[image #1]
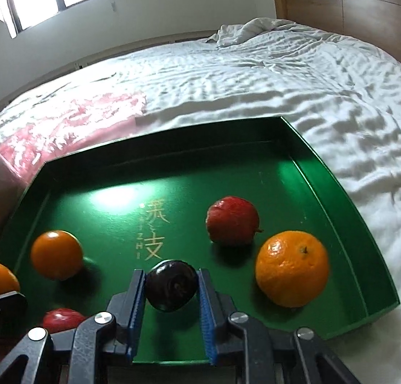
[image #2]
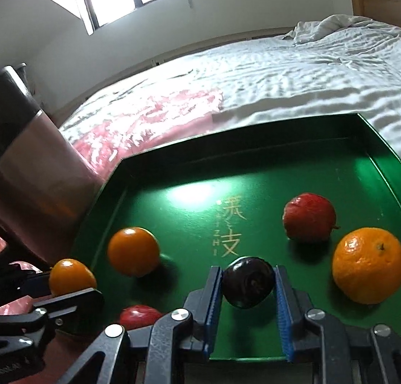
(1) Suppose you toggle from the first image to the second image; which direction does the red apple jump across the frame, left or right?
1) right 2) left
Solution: 1) right
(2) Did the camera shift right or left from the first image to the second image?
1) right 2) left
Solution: 2) left
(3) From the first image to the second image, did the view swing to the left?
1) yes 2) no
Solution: 1) yes
